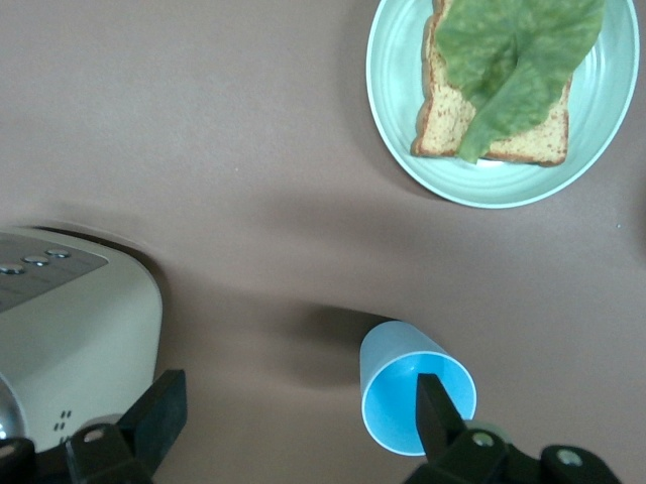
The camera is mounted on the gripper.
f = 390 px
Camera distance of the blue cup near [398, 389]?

0.331 metres.

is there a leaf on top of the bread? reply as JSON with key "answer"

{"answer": "yes"}

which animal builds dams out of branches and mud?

the beaver

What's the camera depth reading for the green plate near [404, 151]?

0.294 metres.

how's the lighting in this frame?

It's fairly dim and soft, with diffuse shadows on the surface.

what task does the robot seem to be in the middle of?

It looks like it's reaching toward the blue cup, possibly to pick it up.

